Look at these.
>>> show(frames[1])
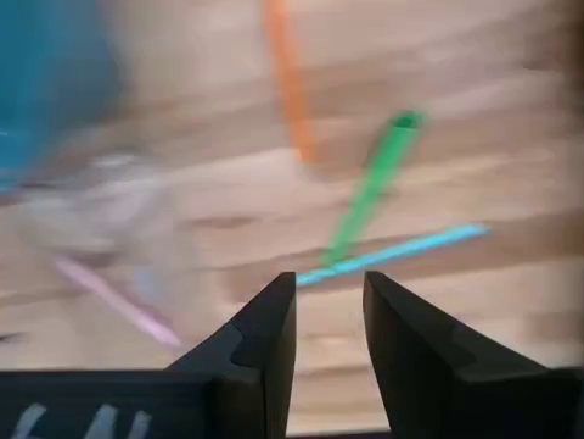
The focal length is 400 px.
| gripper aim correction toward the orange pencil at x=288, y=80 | Left: 1.7 centimeters, up: 5.1 centimeters |
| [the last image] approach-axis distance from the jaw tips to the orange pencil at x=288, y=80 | 19.8 centimeters |
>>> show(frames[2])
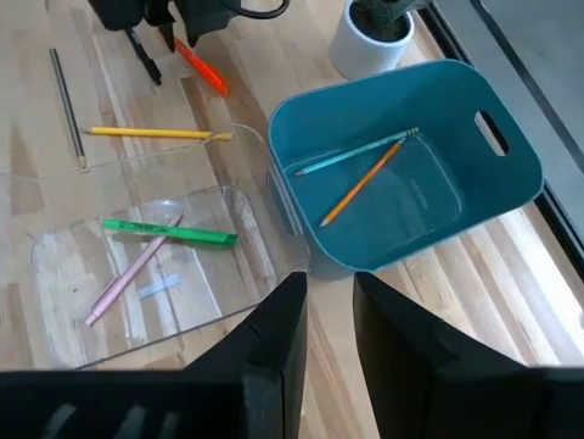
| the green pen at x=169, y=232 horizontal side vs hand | Left |
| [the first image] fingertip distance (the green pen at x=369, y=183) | 20.6 centimeters |
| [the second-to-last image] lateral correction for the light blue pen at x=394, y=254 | Right: 7.0 centimeters |
